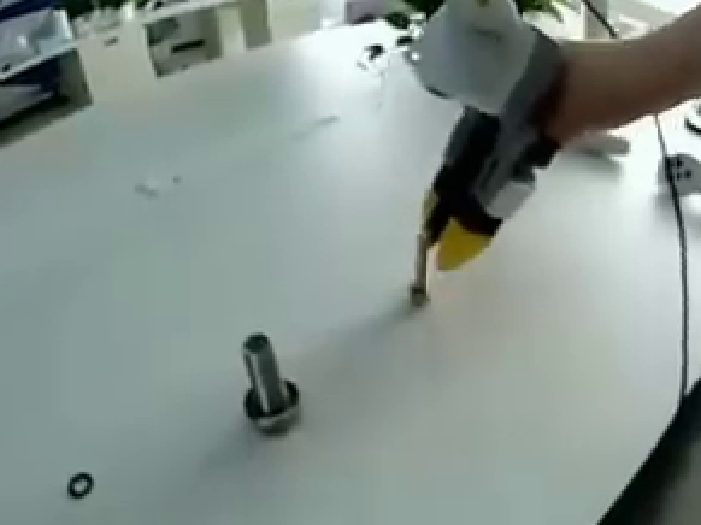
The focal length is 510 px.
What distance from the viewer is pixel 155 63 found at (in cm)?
408.4

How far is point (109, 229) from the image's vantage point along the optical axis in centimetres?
53.1

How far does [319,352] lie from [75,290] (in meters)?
0.26

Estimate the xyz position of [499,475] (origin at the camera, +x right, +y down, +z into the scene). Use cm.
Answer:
(9.1, 12.1, 27.3)

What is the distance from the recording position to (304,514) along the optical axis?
25.8 cm

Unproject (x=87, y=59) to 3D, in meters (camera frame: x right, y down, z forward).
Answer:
(-1.373, -1.208, 2.404)

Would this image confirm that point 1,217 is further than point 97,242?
Yes

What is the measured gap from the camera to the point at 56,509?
0.26 metres

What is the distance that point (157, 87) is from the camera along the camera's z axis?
1.02m

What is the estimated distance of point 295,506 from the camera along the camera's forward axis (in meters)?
0.26

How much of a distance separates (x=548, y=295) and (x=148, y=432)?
0.32 meters

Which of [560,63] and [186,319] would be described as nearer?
[560,63]

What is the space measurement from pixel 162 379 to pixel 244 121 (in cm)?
51.3

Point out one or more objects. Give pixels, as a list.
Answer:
- black cable (682,244)
- black ring (80,485)

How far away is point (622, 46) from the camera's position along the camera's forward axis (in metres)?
0.26

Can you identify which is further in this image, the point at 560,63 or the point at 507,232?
the point at 507,232

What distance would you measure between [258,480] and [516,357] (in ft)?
0.65

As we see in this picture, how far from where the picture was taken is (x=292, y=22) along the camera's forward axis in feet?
10.03
